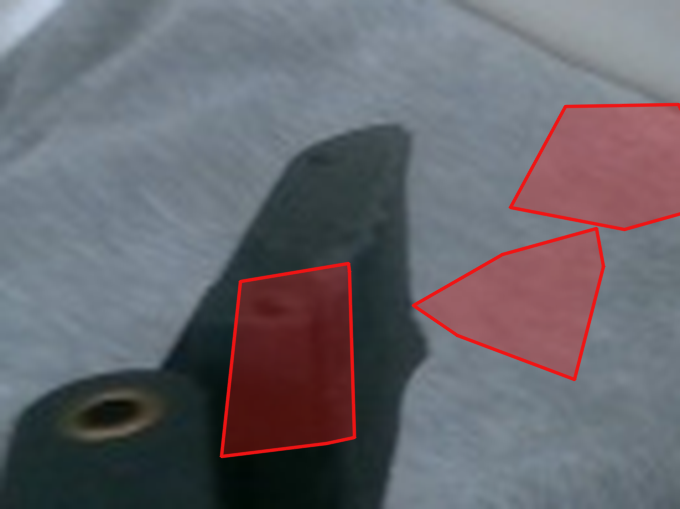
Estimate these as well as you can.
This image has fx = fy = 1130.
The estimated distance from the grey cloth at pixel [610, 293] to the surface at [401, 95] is 55 mm.
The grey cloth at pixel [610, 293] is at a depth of 174 mm.
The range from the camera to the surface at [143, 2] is 248 mm.
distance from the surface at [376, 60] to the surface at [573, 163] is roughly 46 mm
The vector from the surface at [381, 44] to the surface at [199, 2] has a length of 42 mm.
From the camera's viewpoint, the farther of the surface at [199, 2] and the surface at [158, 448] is the surface at [199, 2].
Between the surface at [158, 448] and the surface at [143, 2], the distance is 193 mm.
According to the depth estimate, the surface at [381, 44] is 208 mm from the camera.
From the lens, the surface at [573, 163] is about 182 mm away.
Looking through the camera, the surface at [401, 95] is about 203 mm away.
